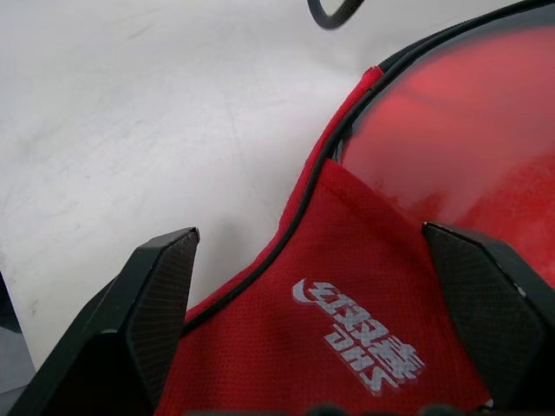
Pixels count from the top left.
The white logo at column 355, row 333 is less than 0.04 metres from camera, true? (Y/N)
N
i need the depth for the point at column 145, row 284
Depth: 0.067 metres.
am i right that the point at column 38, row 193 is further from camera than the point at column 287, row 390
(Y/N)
Y
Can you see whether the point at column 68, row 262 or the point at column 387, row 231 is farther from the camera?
The point at column 68, row 262.
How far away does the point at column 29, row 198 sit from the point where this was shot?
0.149 metres, roughly.
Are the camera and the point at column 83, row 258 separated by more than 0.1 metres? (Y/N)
Y
